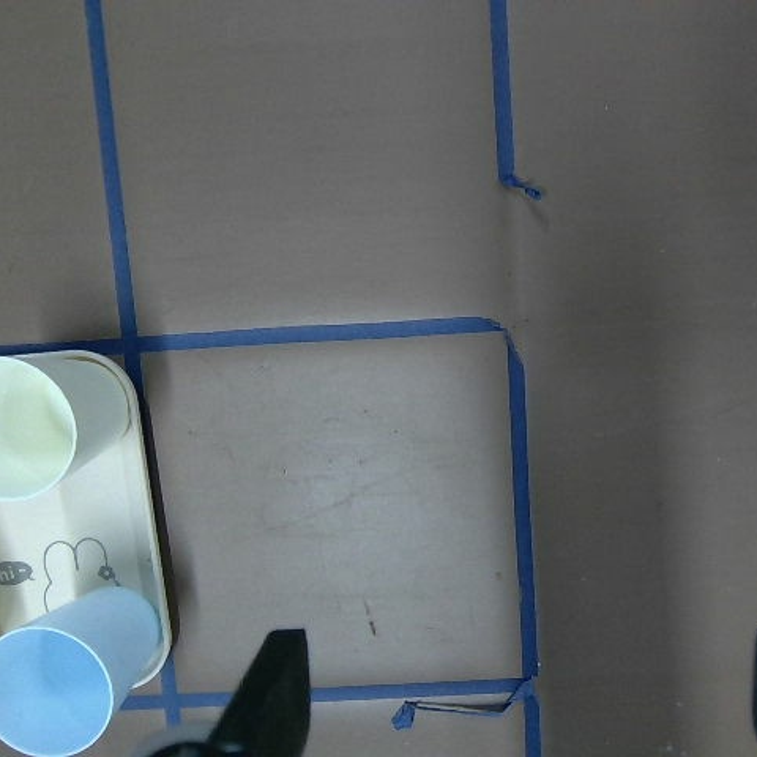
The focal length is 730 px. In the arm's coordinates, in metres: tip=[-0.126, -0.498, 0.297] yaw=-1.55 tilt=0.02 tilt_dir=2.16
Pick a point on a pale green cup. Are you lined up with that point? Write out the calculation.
Pale green cup: at (21, 428)
Going straight down, the gripper lands at: (509, 417)
Error right in the picture ≈ -0.309 m
Error up in the picture ≈ -0.004 m
Picture right, in the arm's axes = (cos(yaw), sin(yaw)) = (cos(-1.55), sin(-1.55)) = (0.021, -1.000)
Picture up, in the arm's axes = (-sin(yaw), cos(yaw)) = (1.000, 0.021)
Move = error right · picture right + error up · picture up = -0.309 · (0.021, -1.000) + (-0.004) · (1.000, 0.021) = (-0.010, 0.309) m
New position = tip + move = (-0.126, -0.498) + (-0.010, 0.309) = (-0.136, -0.189) m
Length of the move = √((-0.010)² + 0.309²) = 0.309 m
Lined up (within 0.02 m)? 0.309 ≥ 0.02, so no
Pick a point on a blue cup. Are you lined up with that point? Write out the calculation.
Blue cup: at (60, 686)
Going straight down, the gripper lands at: (509, 417)
Error right in the picture ≈ -0.273 m
Error up in the picture ≈ -0.155 m
Picture right, in the arm's axes = (cos(yaw), sin(yaw)) = (cos(-1.55), sin(-1.55)) = (0.021, -1.000)
Picture up, in the arm's axes = (-sin(yaw), cos(yaw)) = (1.000, 0.021)
Move = error right · picture right + error up · picture up = -0.273 · (0.021, -1.000) + (-0.155) · (1.000, 0.021) = (-0.161, 0.270) m
New position = tip + move = (-0.126, -0.498) + (-0.161, 0.270) = (-0.287, -0.228) m
Length of the move = √((-0.161)² + 0.270²) = 0.314 m
Lined up (within 0.02 m)? 0.314 ≥ 0.02, so no
